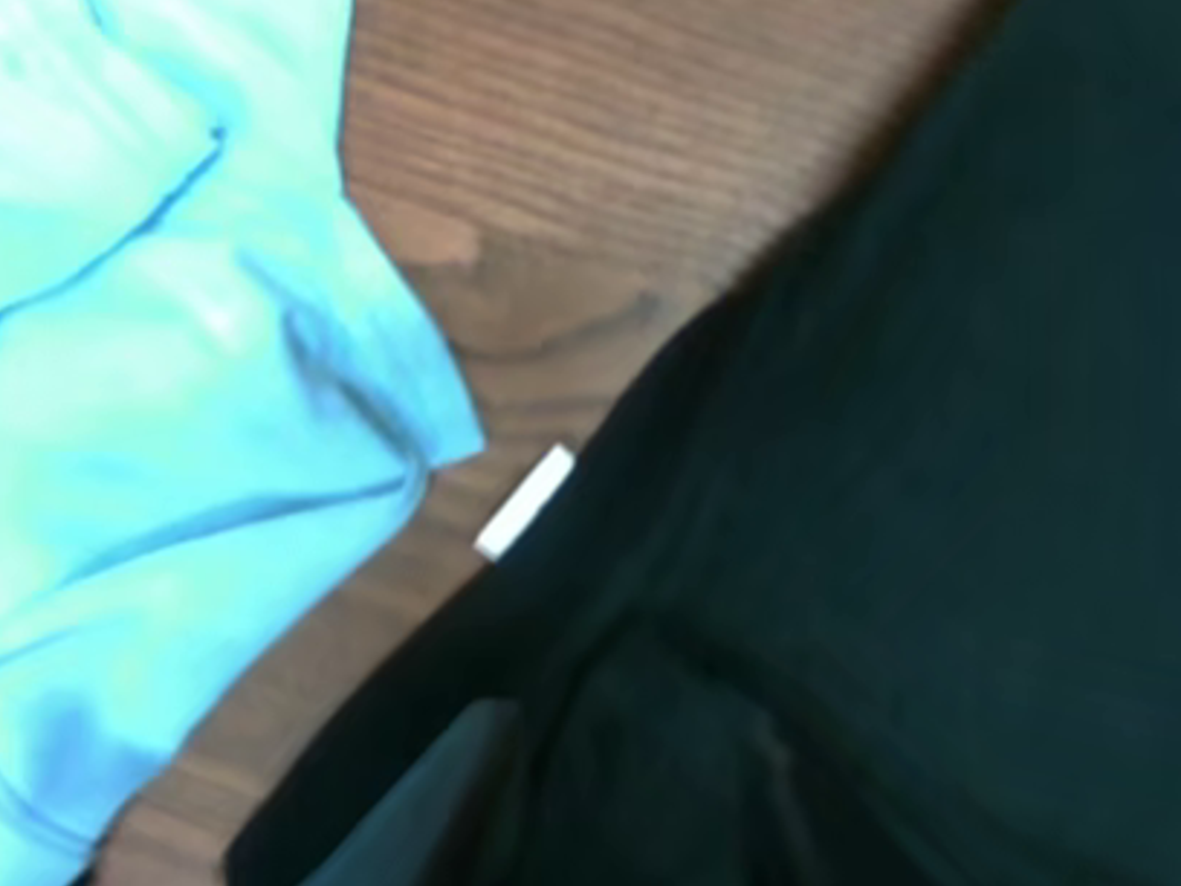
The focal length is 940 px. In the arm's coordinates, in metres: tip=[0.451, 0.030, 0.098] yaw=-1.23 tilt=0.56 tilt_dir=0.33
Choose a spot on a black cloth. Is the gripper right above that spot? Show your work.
Black cloth: at (1011, 623)
Spot straight below the gripper: (626, 639)
Gap right in the picture ≈ 0.078 m
Gap up in the picture ≈ 0.003 m
Picture right, in the arm's axes = (cos(yaw), sin(yaw)) = (cos(-1.23), sin(-1.23)) = (0.334, -0.942)
Picture up, in the arm's axes = (-sin(yaw), cos(yaw)) = (0.942, 0.334)
Move = gap right × picture right + gap up × picture up = 0.078 × (0.334, -0.942) + 0.003 × (0.942, 0.334) = (0.029, -0.072) m
Target = tip + move = (0.451, 0.030) + (0.029, -0.072) = (0.480, -0.042) m
Distance to move = √(0.029² + (-0.072)²) = 0.078 m
Lined up (within 0.02 m)? 0.078 ≥ 0.02, so no
